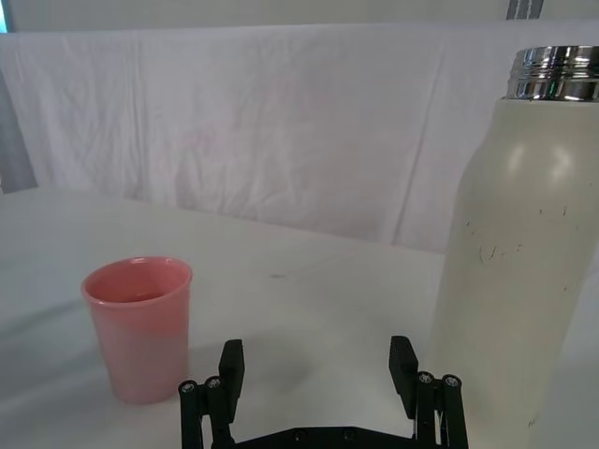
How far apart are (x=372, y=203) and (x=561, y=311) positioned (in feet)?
1.419

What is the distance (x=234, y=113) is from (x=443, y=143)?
0.349 metres

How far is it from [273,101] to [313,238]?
0.240 m

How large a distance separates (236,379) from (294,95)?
1.704 feet

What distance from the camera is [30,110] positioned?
81.5 centimetres

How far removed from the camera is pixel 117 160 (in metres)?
0.767

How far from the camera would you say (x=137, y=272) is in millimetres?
267

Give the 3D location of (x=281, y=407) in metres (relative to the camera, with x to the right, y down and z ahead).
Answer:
(-0.015, 0.122, 0.253)

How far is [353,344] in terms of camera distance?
32.0 cm

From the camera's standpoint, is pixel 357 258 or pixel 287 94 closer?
pixel 357 258

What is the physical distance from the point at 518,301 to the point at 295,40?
0.526m

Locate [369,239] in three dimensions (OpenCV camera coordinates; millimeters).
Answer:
(110, 16, 615)

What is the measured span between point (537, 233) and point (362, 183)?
1.448 ft

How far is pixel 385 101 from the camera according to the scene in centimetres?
54.2

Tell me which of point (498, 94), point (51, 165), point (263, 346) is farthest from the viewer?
point (51, 165)

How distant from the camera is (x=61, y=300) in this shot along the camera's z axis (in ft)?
1.204

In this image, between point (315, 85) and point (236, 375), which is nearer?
point (236, 375)

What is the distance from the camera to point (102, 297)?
0.793 feet

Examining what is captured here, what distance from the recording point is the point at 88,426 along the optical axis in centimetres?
23.2

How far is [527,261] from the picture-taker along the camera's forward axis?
16.3cm

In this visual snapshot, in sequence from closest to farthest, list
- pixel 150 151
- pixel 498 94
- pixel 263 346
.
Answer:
1. pixel 263 346
2. pixel 498 94
3. pixel 150 151

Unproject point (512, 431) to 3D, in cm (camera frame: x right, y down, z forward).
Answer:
(11.4, 10.9, 19.8)

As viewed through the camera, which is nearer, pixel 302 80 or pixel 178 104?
pixel 302 80
